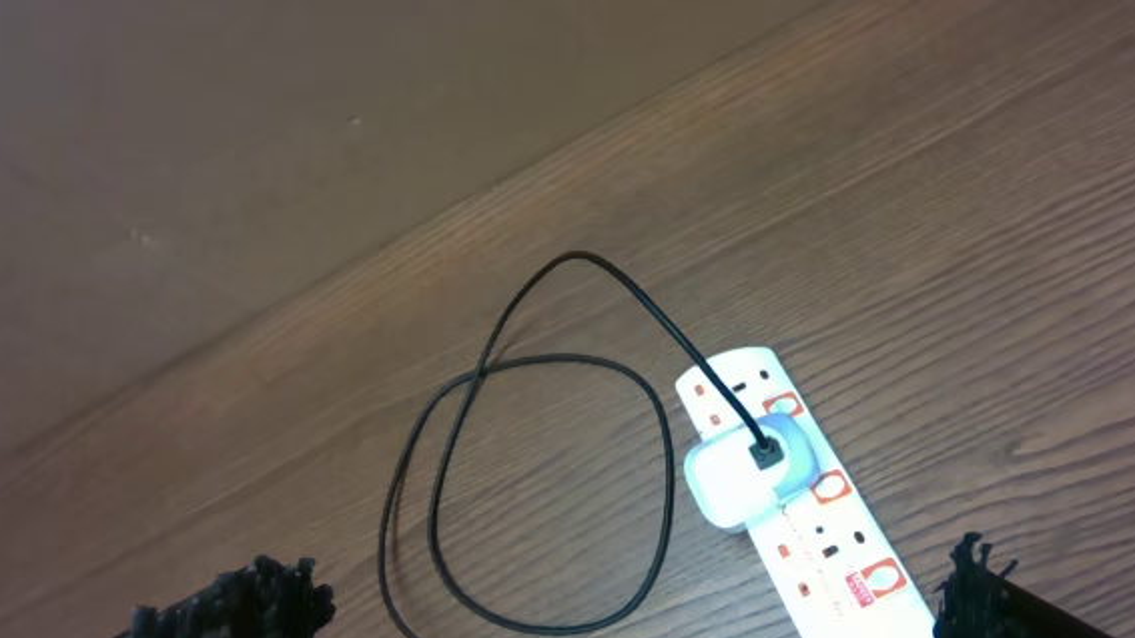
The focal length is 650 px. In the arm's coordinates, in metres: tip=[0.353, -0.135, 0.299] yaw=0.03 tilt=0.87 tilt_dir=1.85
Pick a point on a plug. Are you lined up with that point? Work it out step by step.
Plug: pixel (744, 478)
Spot straight below the gripper: (784, 629)
Gap right in the picture ≈ -0.011 m
Gap up in the picture ≈ 0.074 m
Picture right, in the arm's axes = (cos(yaw), sin(yaw)) = (cos(0.03), sin(0.03)) = (1.000, 0.030)
Picture up, in the arm's axes = (-sin(yaw), cos(yaw)) = (-0.030, 1.000)
Move = gap right * picture right + gap up * picture up = -0.011 * (1.000, 0.030) + 0.074 * (-0.030, 1.000) = (-0.013, 0.074) m
New position = tip + move = (0.353, -0.135) + (-0.013, 0.074) = (0.340, -0.061) m
Length of the move = sqrt((-0.013)^2 + 0.074^2) = 0.075 m
Lined up (within 0.02 m)? 0.075 >= 0.02, so no
